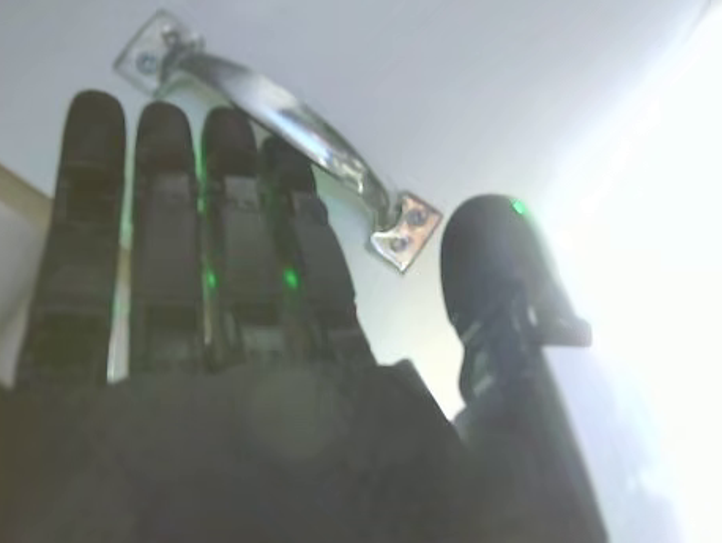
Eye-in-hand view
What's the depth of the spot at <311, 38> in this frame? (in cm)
22.0cm

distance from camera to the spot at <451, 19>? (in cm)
22.6cm

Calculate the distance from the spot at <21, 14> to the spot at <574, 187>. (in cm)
25.1cm

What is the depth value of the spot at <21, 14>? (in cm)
20.7cm

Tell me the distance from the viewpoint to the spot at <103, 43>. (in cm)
21.1cm

